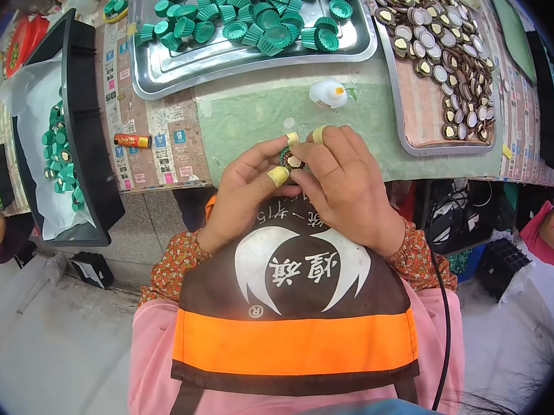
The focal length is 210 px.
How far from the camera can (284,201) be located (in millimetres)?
302

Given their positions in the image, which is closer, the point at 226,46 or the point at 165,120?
the point at 226,46

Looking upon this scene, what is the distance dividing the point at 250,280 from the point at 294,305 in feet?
0.184

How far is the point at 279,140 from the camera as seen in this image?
24.5cm

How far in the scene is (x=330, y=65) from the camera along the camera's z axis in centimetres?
23.4

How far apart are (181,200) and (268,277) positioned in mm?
350

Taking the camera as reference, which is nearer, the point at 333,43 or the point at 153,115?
the point at 333,43

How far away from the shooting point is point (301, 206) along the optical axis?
0.951 ft

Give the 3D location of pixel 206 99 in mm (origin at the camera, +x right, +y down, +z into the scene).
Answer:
(-98, -154, 263)

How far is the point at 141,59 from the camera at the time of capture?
0.727ft

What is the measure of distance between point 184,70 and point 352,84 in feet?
0.787

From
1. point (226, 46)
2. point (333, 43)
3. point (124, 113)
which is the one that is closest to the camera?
point (333, 43)

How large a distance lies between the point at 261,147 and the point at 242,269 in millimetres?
143

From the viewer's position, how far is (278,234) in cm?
25.6

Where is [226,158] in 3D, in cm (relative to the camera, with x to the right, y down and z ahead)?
(-7.2, -7.1, 29.6)

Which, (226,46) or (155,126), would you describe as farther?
(155,126)

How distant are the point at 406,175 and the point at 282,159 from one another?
20.9 cm

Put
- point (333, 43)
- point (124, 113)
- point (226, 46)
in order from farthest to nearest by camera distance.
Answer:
point (124, 113) → point (226, 46) → point (333, 43)

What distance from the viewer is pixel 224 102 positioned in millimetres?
265

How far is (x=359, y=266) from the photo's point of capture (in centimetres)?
20.9

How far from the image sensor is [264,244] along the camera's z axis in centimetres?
24.4

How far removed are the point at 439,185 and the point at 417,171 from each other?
0.347 m

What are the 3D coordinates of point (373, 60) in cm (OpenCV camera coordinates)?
(13.9, -20.4, 22.2)
